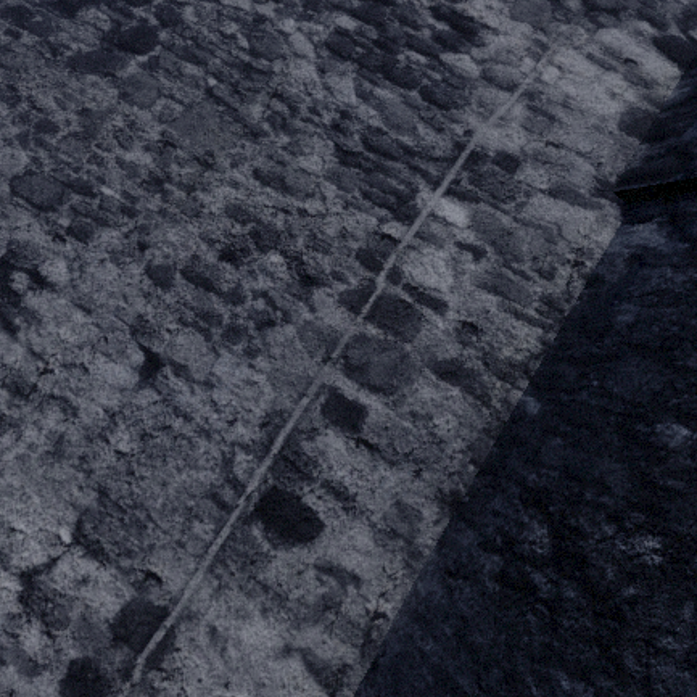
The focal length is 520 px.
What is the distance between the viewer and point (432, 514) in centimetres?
220

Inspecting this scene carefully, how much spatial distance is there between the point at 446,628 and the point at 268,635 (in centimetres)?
71

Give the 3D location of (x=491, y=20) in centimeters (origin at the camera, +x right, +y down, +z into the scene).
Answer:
(81, -186, 276)

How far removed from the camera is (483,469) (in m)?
2.22

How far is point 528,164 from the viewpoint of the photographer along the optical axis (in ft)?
8.37

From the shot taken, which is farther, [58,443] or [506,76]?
[506,76]

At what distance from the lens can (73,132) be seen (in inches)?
105

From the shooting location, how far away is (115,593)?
7.13ft

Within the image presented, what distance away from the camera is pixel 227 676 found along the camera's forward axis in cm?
210

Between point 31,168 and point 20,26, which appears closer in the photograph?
point 31,168

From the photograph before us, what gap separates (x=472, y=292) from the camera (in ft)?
7.91

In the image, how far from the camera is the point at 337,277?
96.2 inches

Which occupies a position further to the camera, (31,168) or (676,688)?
(31,168)

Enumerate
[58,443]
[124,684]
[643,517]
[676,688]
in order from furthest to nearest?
[58,443] > [124,684] > [643,517] > [676,688]

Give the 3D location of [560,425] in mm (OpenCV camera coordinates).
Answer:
(835, 296, 2032)

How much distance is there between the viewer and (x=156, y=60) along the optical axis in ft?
9.03

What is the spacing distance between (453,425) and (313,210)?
4.04 ft

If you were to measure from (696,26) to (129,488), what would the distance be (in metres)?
3.77

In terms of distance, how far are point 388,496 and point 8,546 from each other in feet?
5.19

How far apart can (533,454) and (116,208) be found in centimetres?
225

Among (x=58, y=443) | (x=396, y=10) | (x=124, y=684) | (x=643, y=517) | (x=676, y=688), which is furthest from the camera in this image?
(x=396, y=10)

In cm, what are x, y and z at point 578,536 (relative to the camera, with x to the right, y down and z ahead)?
(75, 61, 172)

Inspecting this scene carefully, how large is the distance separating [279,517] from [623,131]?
254 cm
